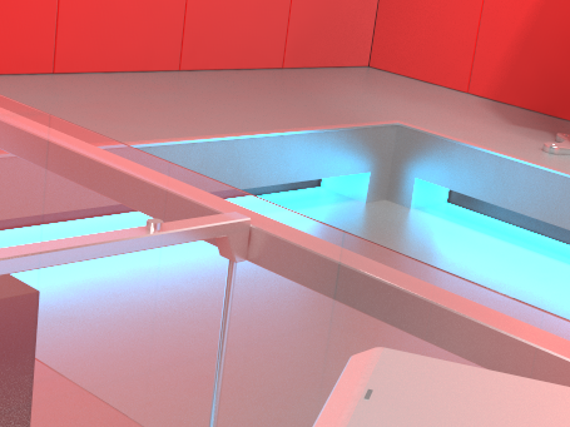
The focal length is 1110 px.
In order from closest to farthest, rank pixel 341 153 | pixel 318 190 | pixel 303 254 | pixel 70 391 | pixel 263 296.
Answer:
pixel 70 391, pixel 263 296, pixel 303 254, pixel 341 153, pixel 318 190

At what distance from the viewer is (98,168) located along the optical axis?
0.78m

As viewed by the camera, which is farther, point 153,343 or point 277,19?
point 277,19

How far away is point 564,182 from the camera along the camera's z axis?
9.99 ft

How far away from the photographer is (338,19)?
430 centimetres

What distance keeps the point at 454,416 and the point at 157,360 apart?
14 centimetres

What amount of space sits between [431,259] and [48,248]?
7.92 feet

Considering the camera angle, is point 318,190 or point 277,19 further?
point 277,19

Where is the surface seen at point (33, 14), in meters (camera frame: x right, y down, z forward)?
(-0.74, -0.59, 3.35)

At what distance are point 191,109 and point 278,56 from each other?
3.25ft

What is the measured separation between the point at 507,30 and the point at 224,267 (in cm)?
359

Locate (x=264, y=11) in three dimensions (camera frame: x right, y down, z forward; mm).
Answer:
(-70, -726, 4012)

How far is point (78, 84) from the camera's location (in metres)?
3.35

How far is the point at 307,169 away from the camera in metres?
3.19

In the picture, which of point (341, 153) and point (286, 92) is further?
point (286, 92)

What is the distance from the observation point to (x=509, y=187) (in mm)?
3172

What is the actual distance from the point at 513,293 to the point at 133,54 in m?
1.55

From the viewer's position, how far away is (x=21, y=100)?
3.03 m

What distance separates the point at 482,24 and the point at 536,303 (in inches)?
65.5

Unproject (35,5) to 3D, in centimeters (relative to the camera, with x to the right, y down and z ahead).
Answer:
(-73, -61, 334)

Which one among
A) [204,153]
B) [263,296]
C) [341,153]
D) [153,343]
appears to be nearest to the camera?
[153,343]

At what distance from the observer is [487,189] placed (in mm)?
3224

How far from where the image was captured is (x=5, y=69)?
333 cm
